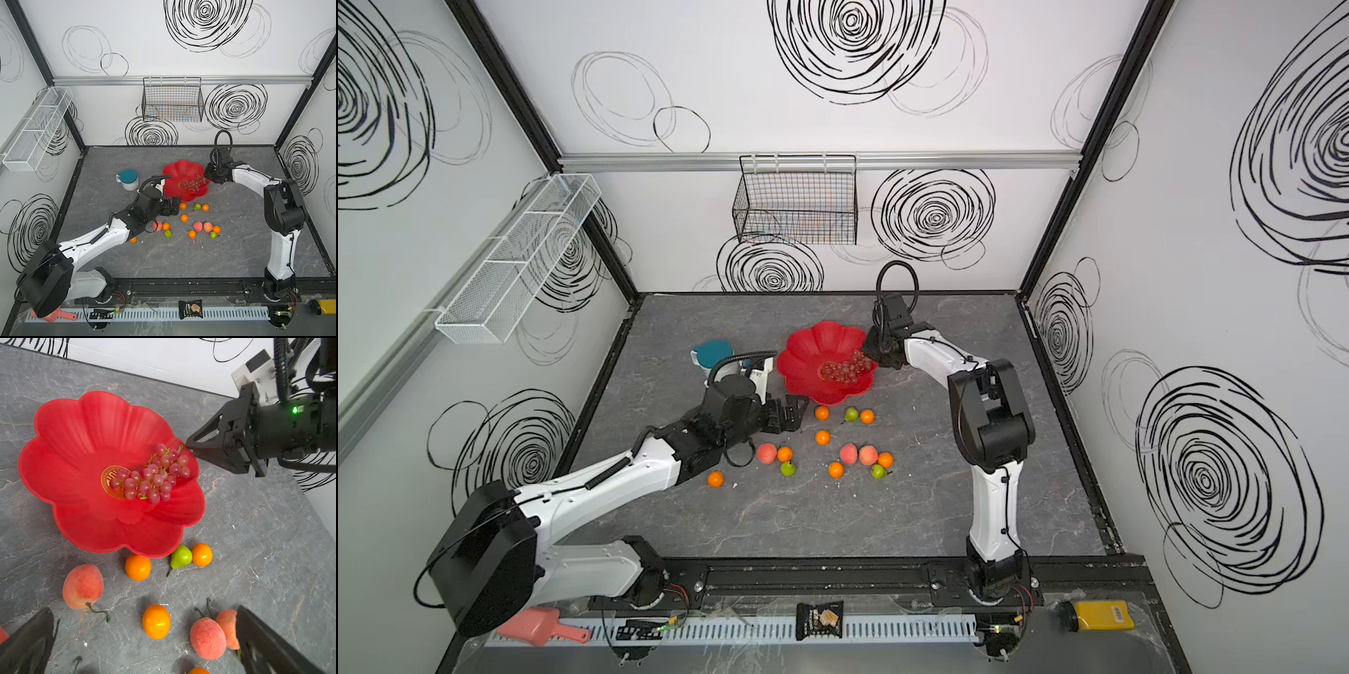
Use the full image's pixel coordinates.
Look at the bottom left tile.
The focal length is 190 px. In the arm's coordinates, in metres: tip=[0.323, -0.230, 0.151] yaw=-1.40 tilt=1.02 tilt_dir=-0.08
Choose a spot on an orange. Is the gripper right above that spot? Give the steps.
Orange: at (156, 621)
Where the gripper would land: (92, 619)
Error right in the picture ≈ 0.065 m
Error up in the picture ≈ -0.002 m
Picture right, in the arm's axes = (cos(yaw), sin(yaw)) = (cos(-1.40), sin(-1.40)) = (0.170, -0.985)
Picture up, in the arm's axes = (-sin(yaw), cos(yaw)) = (0.985, 0.170)
Move = error right * picture right + error up * picture up = 0.065 * (0.170, -0.985) + (-0.002) * (0.985, 0.170) = (0.009, -0.064) m
Goal = tip + move = (0.323, -0.230) + (0.009, -0.064) = (0.332, -0.294) m
Length of the move = sqrt(0.009^2 + (-0.064)^2) = 0.065 m
Lined up (within 0.02 m)? 0.065 >= 0.02, so no
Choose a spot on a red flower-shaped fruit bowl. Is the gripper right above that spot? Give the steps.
Red flower-shaped fruit bowl: at (82, 440)
Where the gripper would land: (92, 619)
Error right in the picture ≈ -0.049 m
Error up in the picture ≈ 0.228 m
Picture right, in the arm's axes = (cos(yaw), sin(yaw)) = (cos(-1.40), sin(-1.40)) = (0.170, -0.985)
Picture up, in the arm's axes = (-sin(yaw), cos(yaw)) = (0.985, 0.170)
Move = error right * picture right + error up * picture up = -0.049 * (0.170, -0.985) + 0.228 * (0.985, 0.170) = (0.216, 0.087) m
Goal = tip + move = (0.323, -0.230) + (0.216, 0.087) = (0.539, -0.143) m
Length of the move = sqrt(0.216^2 + 0.087^2) = 0.233 m
Lined up (within 0.02 m)? 0.233 >= 0.02, so no
